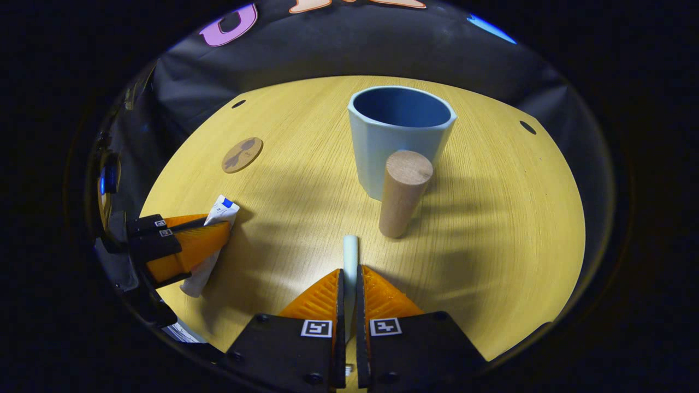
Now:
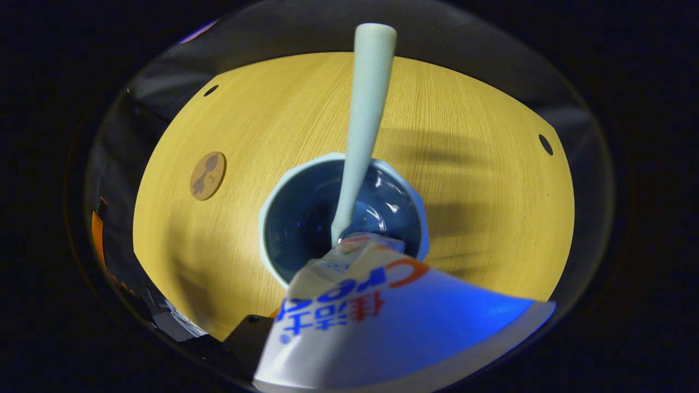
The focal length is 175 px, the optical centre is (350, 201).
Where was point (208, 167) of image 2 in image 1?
[245, 148]
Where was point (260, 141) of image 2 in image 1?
[296, 127]
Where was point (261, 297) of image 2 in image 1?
[281, 254]
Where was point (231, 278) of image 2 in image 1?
[248, 237]
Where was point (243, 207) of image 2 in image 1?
[279, 169]
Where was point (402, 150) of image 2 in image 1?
hidden
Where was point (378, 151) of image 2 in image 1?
hidden
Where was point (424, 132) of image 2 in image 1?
hidden
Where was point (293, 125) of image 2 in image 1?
[324, 117]
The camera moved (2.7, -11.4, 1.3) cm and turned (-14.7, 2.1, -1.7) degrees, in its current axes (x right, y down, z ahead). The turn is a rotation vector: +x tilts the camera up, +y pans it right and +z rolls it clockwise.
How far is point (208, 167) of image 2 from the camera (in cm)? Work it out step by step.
In image 1: (245, 148)
Lens distortion: too large to triangulate
Depth by eye ≈ 20.0 cm
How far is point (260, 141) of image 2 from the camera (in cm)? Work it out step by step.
In image 1: (296, 127)
Lens distortion: too large to triangulate
Depth by eye ≈ 20.2 cm
